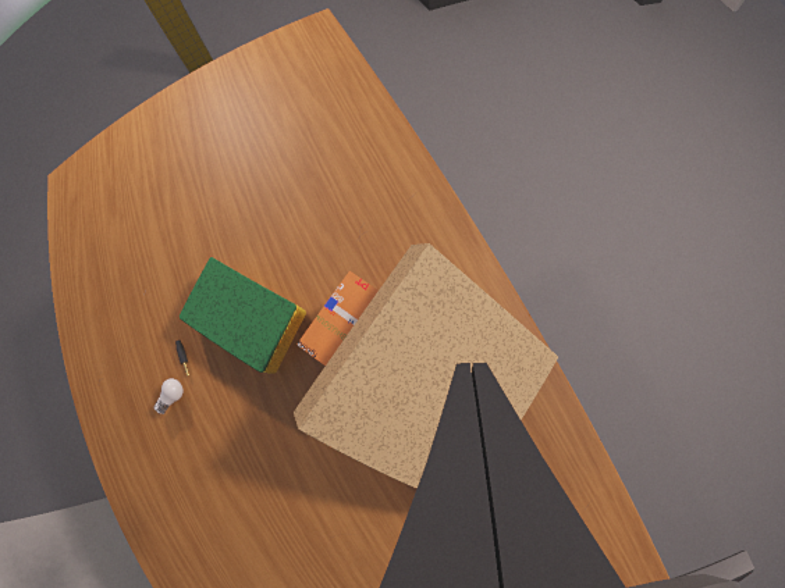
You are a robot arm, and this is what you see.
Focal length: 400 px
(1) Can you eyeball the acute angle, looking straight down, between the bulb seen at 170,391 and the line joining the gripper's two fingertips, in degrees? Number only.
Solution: 53
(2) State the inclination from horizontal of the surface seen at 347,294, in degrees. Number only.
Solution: 0
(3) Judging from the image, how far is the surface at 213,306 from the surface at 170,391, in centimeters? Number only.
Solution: 10.2
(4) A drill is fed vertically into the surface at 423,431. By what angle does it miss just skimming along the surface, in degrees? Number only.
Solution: 61
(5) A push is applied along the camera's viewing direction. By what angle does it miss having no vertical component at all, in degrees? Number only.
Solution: 77
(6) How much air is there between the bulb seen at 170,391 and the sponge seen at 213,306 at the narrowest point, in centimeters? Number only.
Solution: 6.1
